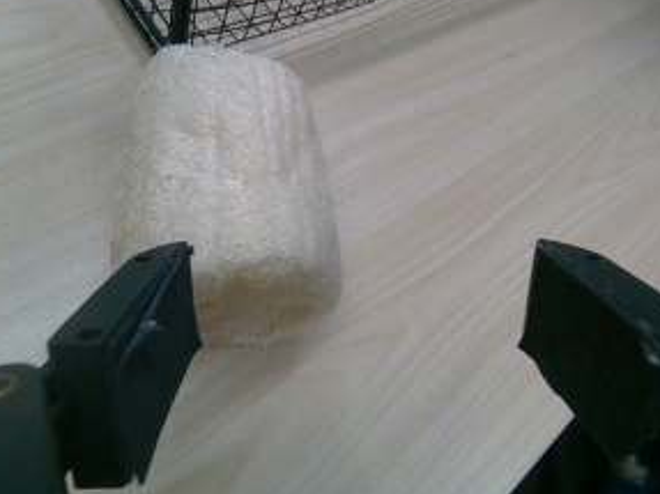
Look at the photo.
(1) What's the 3D distance the sponge near (226, 182) to the point at (14, 157)? Answer in metres. Round it.
Solution: 0.09
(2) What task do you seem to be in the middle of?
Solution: Probably reaching to pick up the loofah
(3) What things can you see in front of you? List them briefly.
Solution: Loofah sponge, black wire mesh item, wood-grain surface, gripper jaws
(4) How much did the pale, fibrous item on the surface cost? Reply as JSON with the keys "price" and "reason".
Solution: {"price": null, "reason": "The photo doesn't show what it cost, so I can't tell."}
(5) How much farther off is the point at (14, 157) than the point at (566, 373)? Answer in metres. Round it.
Solution: 0.08
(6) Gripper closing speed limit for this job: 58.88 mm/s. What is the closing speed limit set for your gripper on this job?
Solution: 58.88 mm/s
